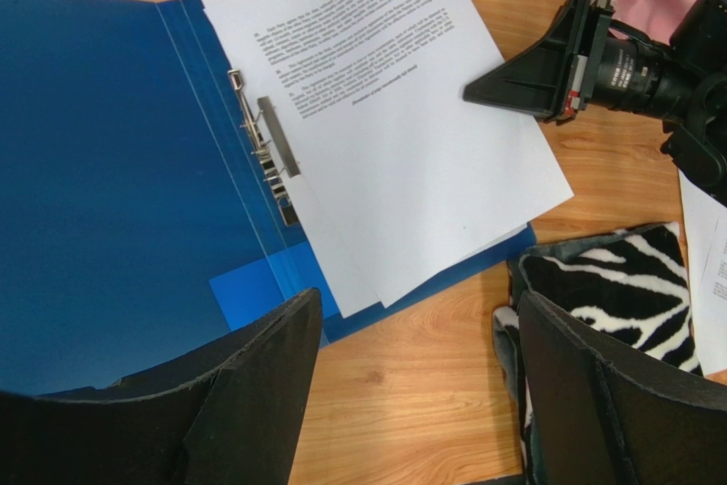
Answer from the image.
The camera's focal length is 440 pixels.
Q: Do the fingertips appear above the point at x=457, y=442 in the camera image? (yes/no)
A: Yes.
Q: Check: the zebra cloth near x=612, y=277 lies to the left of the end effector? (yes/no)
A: no
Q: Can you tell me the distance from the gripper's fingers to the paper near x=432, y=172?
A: Looks like 294 mm.
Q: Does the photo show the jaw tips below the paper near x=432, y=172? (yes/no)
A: Yes.
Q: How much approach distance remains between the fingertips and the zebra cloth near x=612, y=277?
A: I'd say 185 mm.
